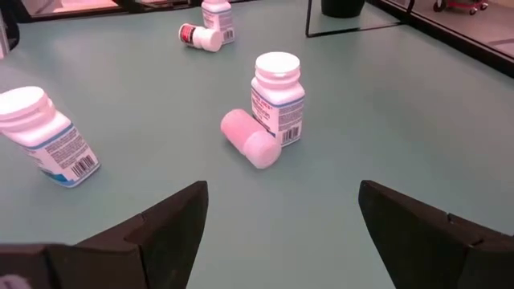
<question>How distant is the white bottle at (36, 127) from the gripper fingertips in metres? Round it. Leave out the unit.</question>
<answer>0.21</answer>
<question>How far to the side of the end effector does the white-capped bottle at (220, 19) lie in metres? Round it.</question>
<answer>left 0.07</answer>
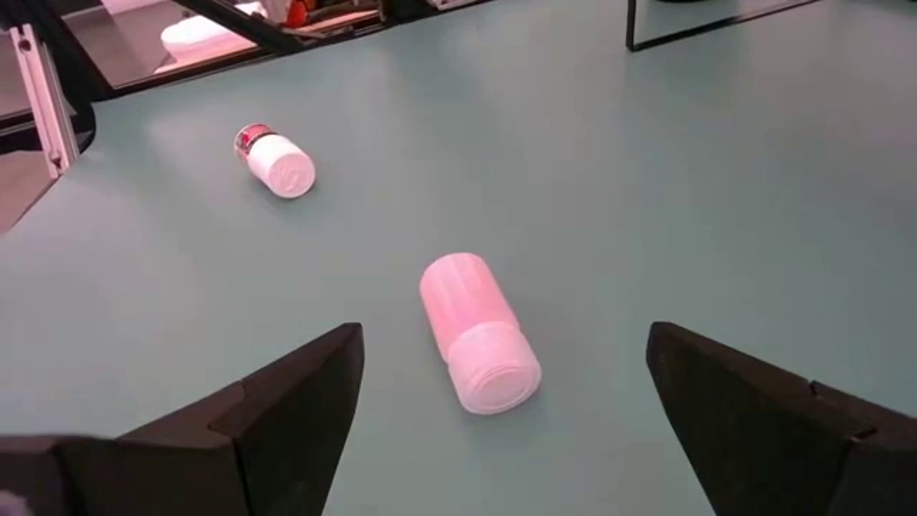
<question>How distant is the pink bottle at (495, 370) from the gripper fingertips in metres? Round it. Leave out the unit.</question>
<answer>0.06</answer>
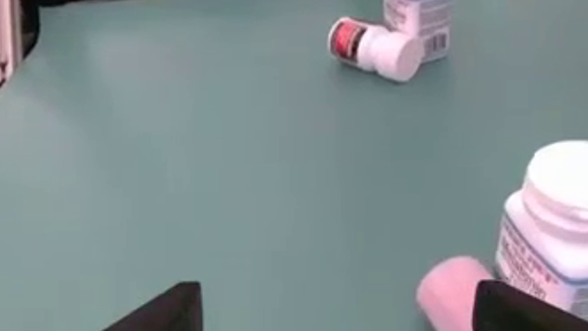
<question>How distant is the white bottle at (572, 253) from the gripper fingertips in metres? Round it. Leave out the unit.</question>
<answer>0.13</answer>
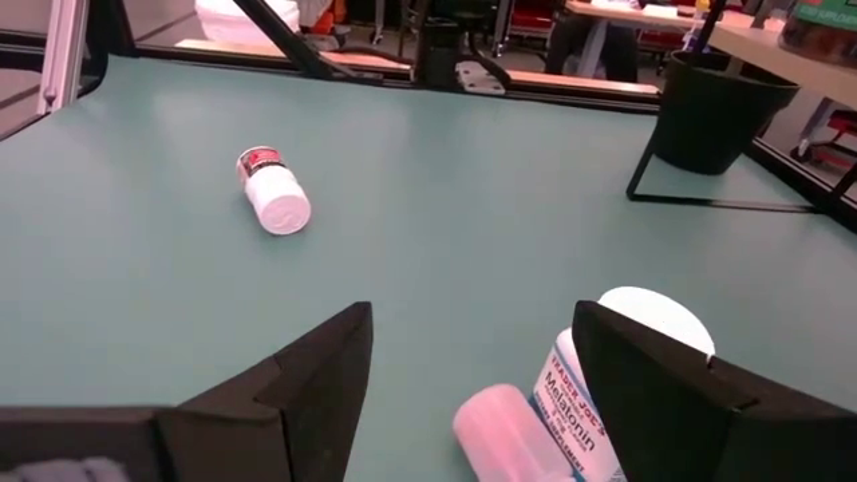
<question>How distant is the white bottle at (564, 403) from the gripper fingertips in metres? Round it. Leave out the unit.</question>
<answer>0.08</answer>
